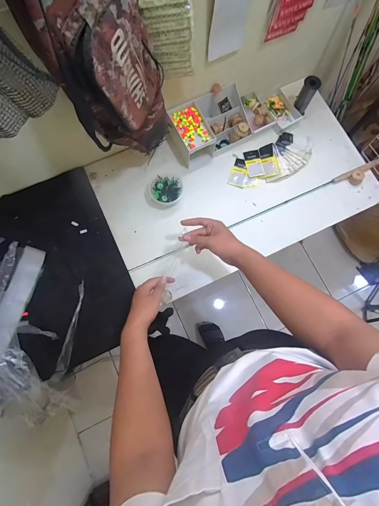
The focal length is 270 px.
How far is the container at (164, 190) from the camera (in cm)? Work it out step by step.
Edges: (149, 188), (183, 188)
Physical size ~ 10.1 cm
Apparent size = 183 - 149 = 34 px
Distance = focal length * physical size / apparent size = 270 * 10.1 / 34 = 80.2 cm
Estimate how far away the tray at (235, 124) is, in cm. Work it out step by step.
Edges: (169, 142), (285, 97)
Physical size ~ 38.3 cm
Apparent size = sqrt((285 - 169)**2 + (142 - 97)**2) = 124 px
Distance = focal length * physical size / apparent size = 270 * 38.3 / 124 = 83.4 cm
